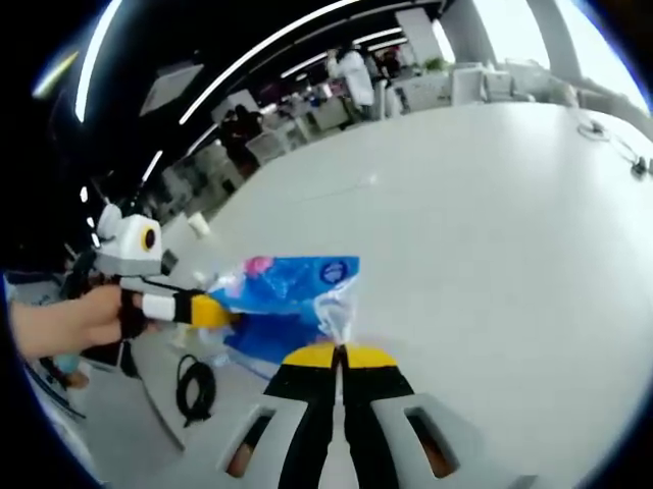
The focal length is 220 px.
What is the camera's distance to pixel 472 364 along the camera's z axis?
0.463 feet

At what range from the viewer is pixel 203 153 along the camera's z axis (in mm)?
3922

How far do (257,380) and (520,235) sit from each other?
14.69 inches

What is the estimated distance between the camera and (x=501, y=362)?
127mm

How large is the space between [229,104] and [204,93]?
2.269 ft

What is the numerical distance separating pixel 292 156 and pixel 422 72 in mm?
3212

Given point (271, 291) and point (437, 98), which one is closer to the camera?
point (271, 291)

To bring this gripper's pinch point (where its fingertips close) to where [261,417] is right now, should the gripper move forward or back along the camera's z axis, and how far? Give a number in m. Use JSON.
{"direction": "back", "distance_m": 0.079}

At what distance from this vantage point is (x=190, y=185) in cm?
408.1

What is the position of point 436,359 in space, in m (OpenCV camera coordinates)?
(0.090, 0.100, 0.162)

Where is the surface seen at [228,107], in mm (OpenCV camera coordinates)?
(-2449, -3188, 3653)

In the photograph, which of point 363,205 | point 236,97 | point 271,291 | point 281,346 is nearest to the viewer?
point 281,346

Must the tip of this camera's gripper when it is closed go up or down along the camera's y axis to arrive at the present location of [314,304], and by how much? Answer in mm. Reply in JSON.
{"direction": "up", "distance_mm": 20}

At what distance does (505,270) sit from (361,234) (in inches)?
8.35

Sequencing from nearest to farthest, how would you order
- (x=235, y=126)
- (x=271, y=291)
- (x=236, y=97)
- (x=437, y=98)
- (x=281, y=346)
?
(x=281, y=346)
(x=271, y=291)
(x=437, y=98)
(x=235, y=126)
(x=236, y=97)

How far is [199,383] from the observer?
222 mm

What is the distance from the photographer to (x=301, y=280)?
17.4 centimetres

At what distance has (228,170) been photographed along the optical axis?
4.040 metres

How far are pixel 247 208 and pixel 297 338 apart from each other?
0.643 m

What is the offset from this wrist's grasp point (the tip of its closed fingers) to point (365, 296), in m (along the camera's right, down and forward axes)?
(0.023, 0.001, 0.119)

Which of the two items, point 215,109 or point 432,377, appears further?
point 215,109

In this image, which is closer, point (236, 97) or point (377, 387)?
point (377, 387)

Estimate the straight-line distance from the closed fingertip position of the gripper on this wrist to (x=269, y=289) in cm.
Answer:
9.1

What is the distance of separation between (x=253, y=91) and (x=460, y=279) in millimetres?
5289

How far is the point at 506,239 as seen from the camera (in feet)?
0.674

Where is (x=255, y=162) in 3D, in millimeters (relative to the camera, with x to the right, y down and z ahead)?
(-1234, -1313, 2948)

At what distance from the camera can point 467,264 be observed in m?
0.213
